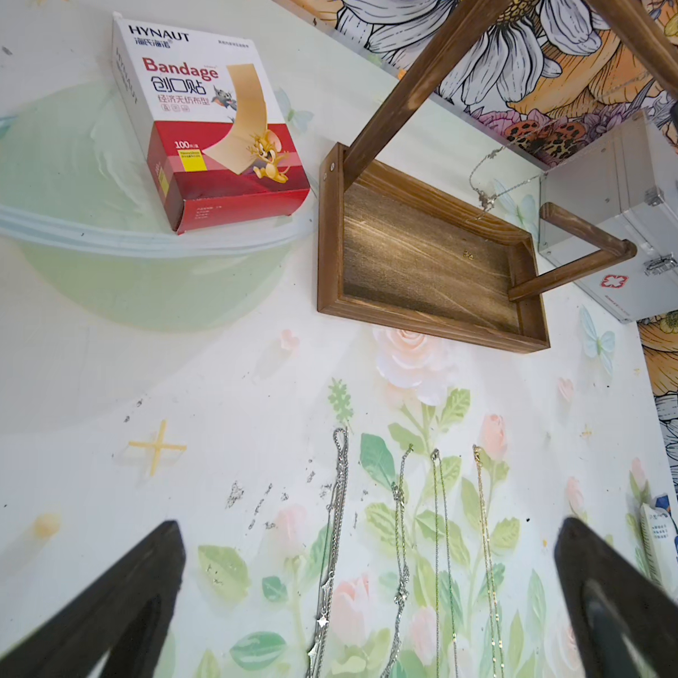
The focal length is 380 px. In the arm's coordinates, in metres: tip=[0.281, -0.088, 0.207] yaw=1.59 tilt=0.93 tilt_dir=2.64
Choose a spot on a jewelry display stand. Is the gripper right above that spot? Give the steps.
Jewelry display stand: pixel (429, 266)
Spot straight below the gripper: (208, 486)
Offset right in the picture ≈ 0.213 m
Offset up in the picture ≈ 0.212 m
Picture right, in the arm's axes = (cos(yaw), sin(yaw)) = (cos(1.59), sin(1.59)) = (-0.019, 1.000)
Picture up, in the arm's axes = (-sin(yaw), cos(yaw)) = (-1.000, -0.019)
Move = offset right · picture right + offset up · picture up = 0.213 · (-0.019, 1.000) + 0.212 · (-1.000, -0.019) = (-0.216, 0.209) m
New position = tip + move = (0.281, -0.088) + (-0.216, 0.209) = (0.065, 0.121) m
Distance to move = √((-0.216)² + 0.209²) = 0.301 m
Lined up (within 0.02 m)? 0.301 ≥ 0.02, so no
